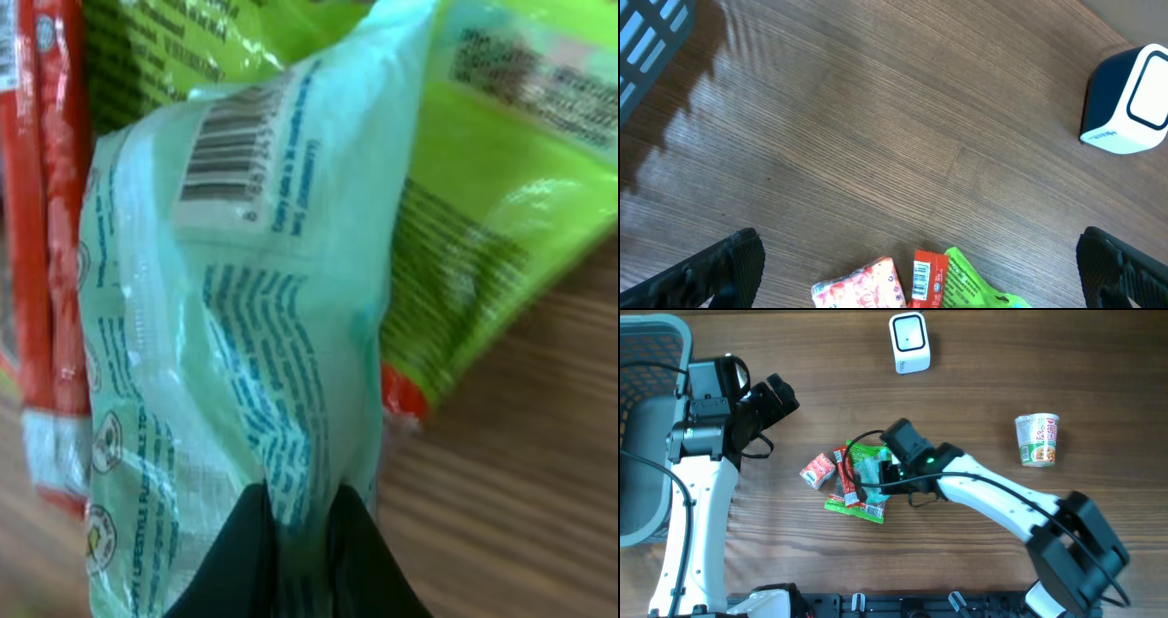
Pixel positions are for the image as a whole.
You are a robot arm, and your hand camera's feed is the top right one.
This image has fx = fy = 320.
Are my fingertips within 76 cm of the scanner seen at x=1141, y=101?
Yes

